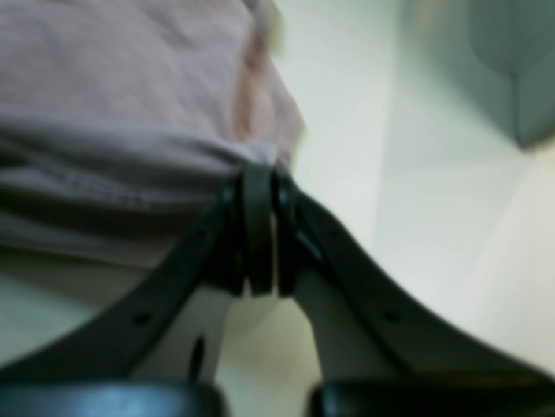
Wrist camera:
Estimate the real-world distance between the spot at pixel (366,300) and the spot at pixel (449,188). 30.8 cm
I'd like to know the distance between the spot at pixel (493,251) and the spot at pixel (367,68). 22.6 cm
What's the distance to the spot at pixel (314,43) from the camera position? 33.4 cm
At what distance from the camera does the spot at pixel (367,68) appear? 34.2 cm
